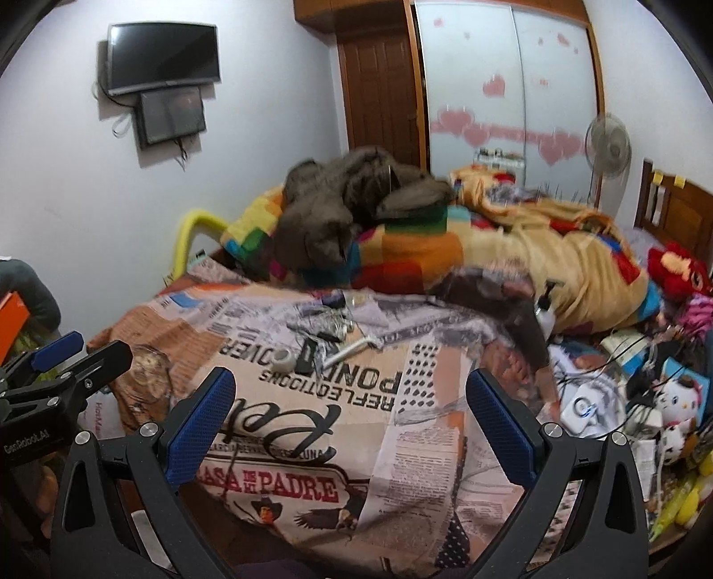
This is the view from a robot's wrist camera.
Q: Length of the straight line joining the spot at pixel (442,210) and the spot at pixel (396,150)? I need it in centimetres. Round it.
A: Somewhere around 231 cm.
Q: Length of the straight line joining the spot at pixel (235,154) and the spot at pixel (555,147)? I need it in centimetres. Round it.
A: Somewhere around 231 cm.
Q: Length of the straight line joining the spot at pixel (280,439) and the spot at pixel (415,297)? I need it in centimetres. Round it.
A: Somewhere around 37 cm.
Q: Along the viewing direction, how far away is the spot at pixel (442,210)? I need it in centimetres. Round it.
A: Somewhere near 63 cm.
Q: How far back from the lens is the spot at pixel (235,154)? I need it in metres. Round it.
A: The depth is 1.48 m.
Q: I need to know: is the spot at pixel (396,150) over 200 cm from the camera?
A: yep
